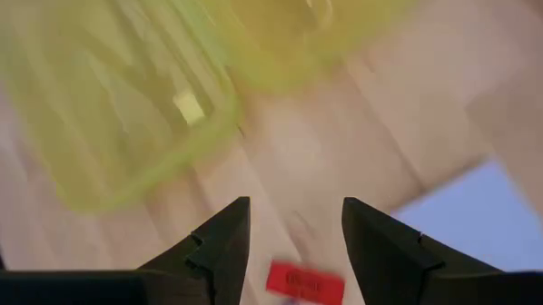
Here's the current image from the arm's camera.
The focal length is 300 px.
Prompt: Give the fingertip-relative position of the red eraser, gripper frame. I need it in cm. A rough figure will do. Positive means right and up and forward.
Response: (+1, -9, +6)

